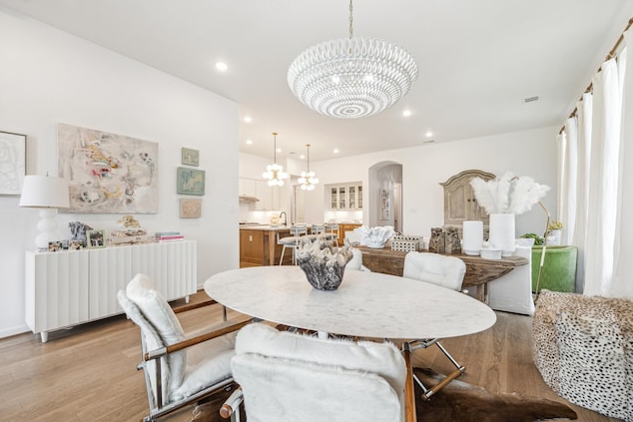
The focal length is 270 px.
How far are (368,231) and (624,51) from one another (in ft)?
9.16

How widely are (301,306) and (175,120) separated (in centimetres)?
339

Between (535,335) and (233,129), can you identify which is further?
(233,129)

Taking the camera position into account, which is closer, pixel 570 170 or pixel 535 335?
pixel 535 335

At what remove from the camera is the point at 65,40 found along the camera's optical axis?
276cm

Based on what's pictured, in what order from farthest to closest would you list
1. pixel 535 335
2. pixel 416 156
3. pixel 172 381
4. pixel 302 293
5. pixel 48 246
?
pixel 416 156 > pixel 48 246 > pixel 535 335 > pixel 302 293 > pixel 172 381

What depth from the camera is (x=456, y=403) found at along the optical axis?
1.61 metres

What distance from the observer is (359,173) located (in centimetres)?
832

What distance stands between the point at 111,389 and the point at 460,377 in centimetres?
232

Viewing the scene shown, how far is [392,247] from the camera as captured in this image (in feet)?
10.5

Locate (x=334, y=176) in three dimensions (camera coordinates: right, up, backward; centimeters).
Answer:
(59, 113, -880)

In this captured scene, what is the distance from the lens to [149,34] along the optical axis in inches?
110

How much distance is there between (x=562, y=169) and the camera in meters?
4.48

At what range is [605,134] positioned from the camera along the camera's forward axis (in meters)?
2.42

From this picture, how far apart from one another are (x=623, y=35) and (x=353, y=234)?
3.24 m

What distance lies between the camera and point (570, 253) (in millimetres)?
3344

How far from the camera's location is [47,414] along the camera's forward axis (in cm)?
156

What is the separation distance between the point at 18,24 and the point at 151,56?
1.06 m

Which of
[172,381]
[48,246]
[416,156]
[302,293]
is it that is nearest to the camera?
[172,381]

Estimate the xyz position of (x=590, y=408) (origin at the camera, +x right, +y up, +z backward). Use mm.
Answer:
(1594, -1149, -1595)

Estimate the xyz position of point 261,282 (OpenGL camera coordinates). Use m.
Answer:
(-0.36, -0.47, -1.79)

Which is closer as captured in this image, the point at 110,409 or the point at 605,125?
the point at 110,409

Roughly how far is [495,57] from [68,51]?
4634mm
